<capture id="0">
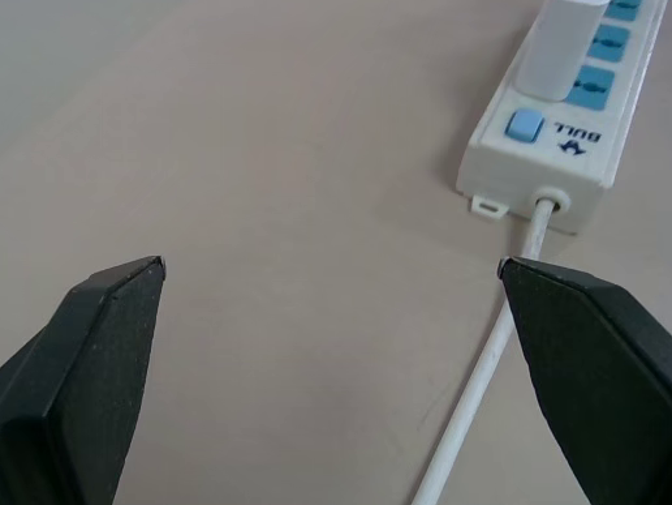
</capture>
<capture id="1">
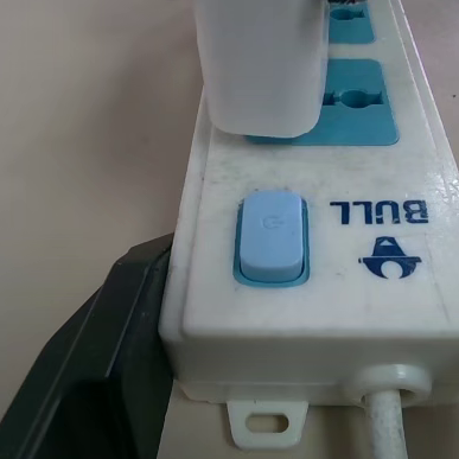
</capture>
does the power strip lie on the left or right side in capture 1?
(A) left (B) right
B
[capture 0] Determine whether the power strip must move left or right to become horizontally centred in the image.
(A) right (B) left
B
